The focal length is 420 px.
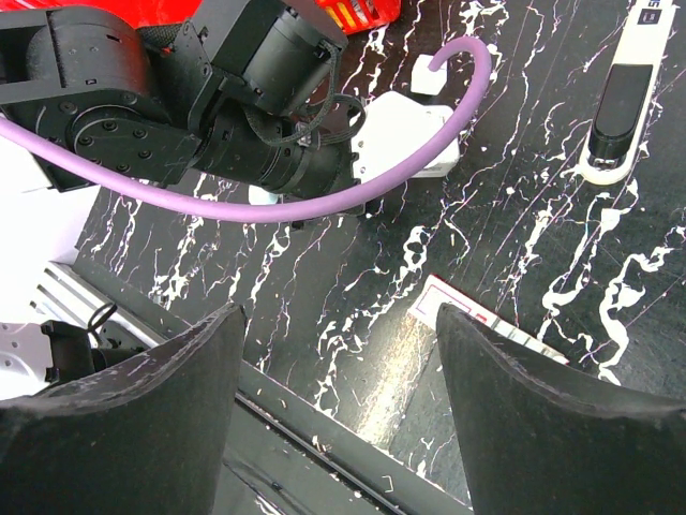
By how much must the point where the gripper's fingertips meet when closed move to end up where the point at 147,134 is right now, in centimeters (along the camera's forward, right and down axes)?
(5.4, -9.6, -8.1)

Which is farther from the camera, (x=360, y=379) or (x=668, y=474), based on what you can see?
(x=360, y=379)

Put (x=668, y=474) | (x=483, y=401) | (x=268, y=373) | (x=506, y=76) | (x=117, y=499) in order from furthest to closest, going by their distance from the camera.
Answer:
1. (x=268, y=373)
2. (x=506, y=76)
3. (x=483, y=401)
4. (x=117, y=499)
5. (x=668, y=474)

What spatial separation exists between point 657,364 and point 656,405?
0.977ft

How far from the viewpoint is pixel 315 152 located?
29.3 centimetres

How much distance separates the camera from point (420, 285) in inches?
15.28

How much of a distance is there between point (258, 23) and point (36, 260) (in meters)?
0.674

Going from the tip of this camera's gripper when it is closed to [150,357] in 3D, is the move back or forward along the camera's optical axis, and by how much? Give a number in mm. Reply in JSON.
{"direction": "back", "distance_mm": 53}

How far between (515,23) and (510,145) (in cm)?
12.7

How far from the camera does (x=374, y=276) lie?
41.2 centimetres

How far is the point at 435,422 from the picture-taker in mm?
357

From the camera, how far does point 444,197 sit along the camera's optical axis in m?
0.395

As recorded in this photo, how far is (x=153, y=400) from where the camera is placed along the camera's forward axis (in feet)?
0.259

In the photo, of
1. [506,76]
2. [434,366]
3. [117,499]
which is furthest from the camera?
[506,76]

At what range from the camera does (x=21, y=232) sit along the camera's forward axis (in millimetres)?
646

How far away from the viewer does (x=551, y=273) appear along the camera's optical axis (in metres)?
0.339

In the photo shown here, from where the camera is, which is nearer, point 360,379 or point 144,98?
point 144,98

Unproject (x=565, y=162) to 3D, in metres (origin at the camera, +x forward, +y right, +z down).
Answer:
(0.352, 0.184, -0.084)

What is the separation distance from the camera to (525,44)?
0.390 meters

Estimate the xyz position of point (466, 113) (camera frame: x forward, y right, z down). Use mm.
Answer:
(178, 51, -63)

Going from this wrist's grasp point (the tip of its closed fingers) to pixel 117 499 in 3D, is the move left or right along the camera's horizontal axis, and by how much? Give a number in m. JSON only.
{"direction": "left", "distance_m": 0.036}

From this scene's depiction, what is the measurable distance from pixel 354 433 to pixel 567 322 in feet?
0.693

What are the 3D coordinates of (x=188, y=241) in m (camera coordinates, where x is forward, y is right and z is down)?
(0.546, -0.207, -0.026)

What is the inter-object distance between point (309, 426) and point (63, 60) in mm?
357

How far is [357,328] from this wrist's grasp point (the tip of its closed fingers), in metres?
0.263

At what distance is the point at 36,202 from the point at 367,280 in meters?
0.563

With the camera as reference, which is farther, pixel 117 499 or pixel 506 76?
pixel 506 76
